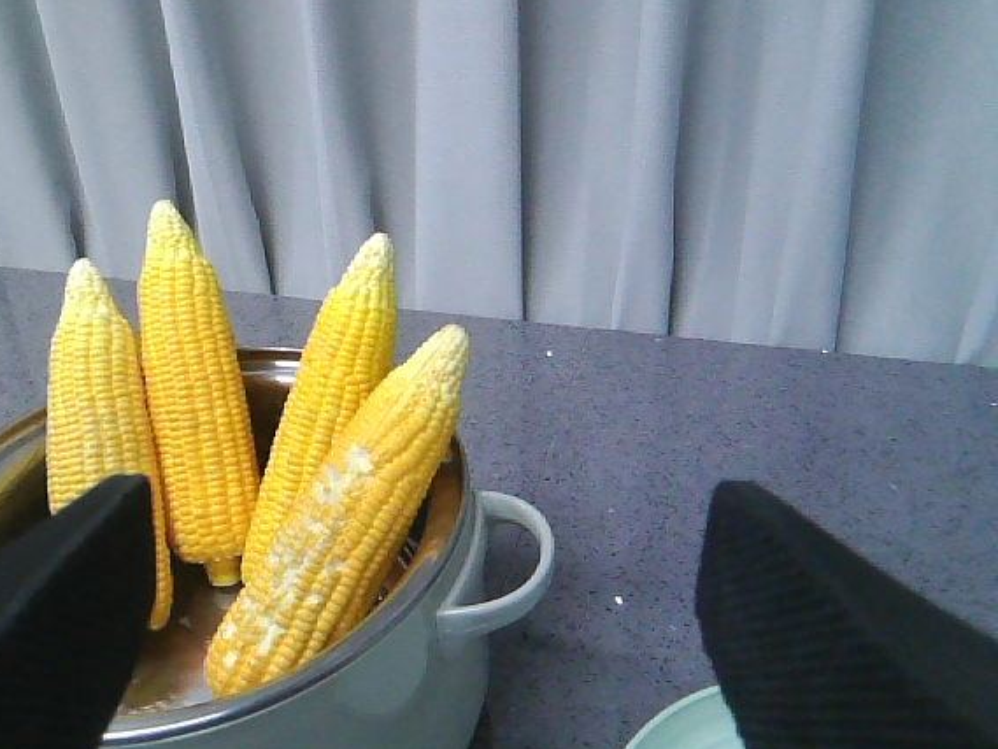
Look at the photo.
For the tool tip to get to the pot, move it 0.014 m left, 0.163 m down and 0.139 m forward.
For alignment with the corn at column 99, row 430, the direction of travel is left.
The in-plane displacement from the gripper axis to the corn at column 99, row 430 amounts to 0.151 m left and 0.117 m down.
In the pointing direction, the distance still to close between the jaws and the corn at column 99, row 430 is 0.254 m.
